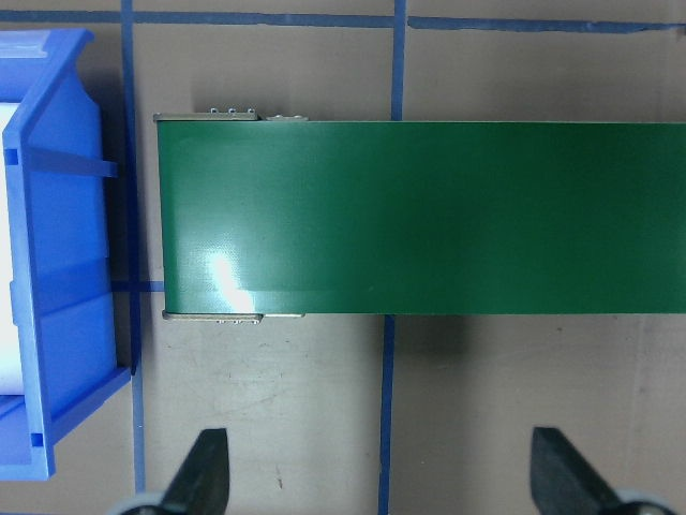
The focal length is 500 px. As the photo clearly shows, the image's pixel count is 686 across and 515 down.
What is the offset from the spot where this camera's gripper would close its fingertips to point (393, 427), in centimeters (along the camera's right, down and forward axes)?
(3.4, 10.5, 32.1)

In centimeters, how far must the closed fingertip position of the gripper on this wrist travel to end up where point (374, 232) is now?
24.4

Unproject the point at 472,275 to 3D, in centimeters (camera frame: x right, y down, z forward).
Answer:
(10.0, 1.2, 39.4)

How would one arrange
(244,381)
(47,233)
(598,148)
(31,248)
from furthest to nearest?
(244,381)
(598,148)
(47,233)
(31,248)

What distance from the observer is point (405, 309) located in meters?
0.396

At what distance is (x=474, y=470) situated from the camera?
0.487m

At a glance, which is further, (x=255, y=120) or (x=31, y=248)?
(x=255, y=120)

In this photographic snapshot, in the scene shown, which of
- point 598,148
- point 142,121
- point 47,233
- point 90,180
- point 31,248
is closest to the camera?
point 31,248

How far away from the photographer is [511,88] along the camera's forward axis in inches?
17.47

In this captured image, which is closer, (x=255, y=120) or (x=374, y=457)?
(x=255, y=120)

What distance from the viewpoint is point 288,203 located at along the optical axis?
0.388m

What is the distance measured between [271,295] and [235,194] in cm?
8.4

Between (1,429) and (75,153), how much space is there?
22.5 cm

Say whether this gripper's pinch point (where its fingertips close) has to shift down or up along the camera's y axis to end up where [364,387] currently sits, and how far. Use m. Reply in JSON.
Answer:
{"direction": "down", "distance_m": 0.066}

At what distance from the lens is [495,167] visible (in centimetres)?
38.5

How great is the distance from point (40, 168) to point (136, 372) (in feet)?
0.720

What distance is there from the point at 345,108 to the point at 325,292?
0.557ft

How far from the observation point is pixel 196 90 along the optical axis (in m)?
0.444

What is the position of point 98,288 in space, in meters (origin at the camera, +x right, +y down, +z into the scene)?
(-0.217, 0.025, 0.436)

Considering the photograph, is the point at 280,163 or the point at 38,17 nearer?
the point at 280,163

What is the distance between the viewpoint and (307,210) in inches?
15.31

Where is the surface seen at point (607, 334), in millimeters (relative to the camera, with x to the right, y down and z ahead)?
(248, 71, 471)

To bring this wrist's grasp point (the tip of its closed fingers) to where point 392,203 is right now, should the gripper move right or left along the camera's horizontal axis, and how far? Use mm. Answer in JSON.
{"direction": "right", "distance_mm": 24}

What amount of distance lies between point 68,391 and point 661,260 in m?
0.476

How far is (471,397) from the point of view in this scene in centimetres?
47.8

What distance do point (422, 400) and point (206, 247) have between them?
0.250m

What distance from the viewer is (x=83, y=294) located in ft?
1.346
